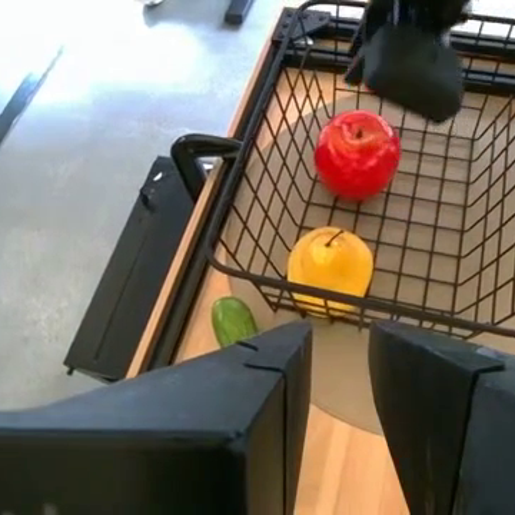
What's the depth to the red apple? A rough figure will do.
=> 429 mm
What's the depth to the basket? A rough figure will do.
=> 450 mm
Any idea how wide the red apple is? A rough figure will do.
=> 77 mm
